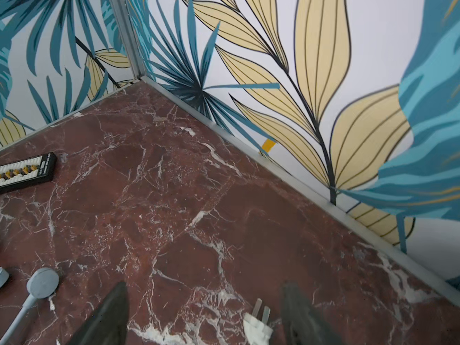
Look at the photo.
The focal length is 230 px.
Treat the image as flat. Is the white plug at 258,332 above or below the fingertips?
below
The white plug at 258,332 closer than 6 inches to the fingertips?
no
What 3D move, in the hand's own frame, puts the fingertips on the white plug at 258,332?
right: 2.7 inches, down: 8.8 inches, forward: 4.3 inches
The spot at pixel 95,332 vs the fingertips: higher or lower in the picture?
lower
